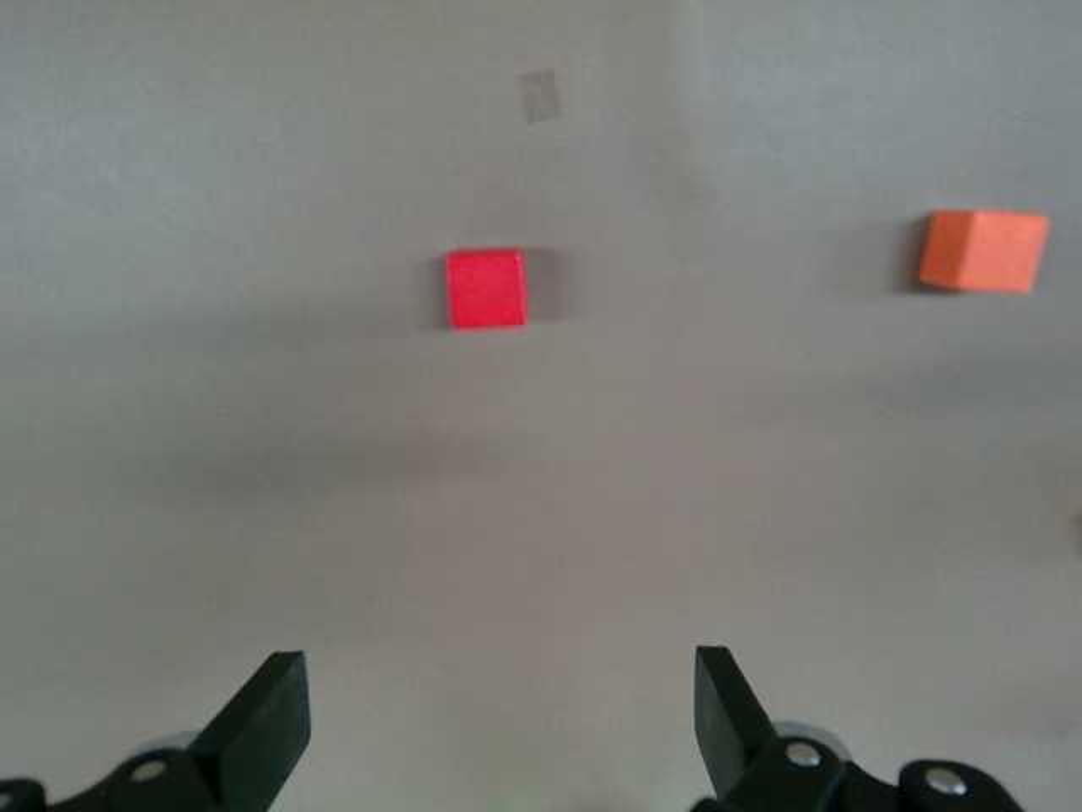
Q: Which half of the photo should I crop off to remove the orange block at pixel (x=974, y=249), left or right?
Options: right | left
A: right
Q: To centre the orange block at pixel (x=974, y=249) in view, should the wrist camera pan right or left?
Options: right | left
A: right
